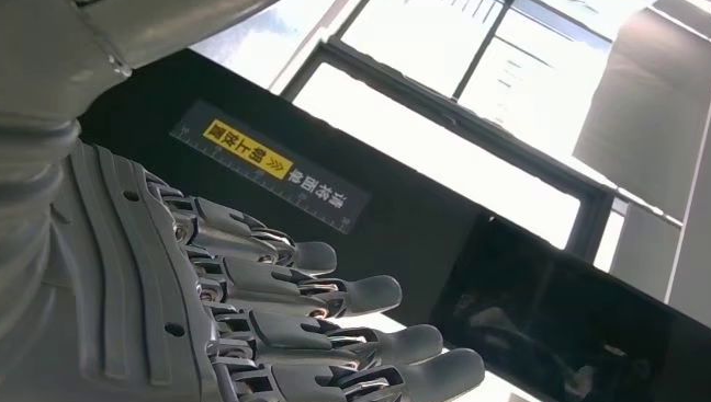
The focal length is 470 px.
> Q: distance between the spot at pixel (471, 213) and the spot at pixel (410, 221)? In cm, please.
My estimate is 5.9 cm.
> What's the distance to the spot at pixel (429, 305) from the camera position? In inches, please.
Approximately 16.5 in.
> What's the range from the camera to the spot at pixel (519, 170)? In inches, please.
Looks like 104.8 in.
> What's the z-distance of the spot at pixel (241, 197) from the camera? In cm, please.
Close to 43.9 cm.
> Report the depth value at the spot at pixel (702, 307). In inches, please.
I'd say 81.0 in.
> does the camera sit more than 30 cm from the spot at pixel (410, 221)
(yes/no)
Yes.
